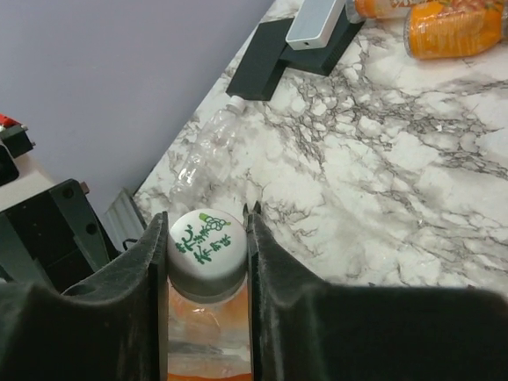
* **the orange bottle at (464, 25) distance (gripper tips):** 38.7cm.
